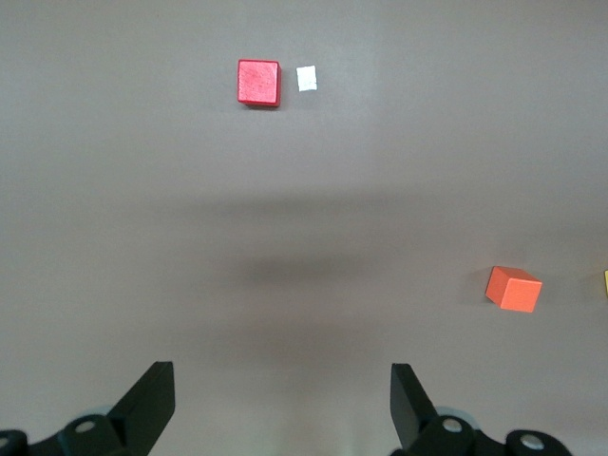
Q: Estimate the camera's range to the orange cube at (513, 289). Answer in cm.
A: 51.8
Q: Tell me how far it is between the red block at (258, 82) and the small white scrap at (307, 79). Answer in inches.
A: 3.0
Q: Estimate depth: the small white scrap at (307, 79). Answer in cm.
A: 48.6
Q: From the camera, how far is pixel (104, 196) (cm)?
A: 52.2
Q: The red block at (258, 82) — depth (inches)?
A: 17.4
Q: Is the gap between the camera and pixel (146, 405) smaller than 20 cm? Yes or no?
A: Yes.
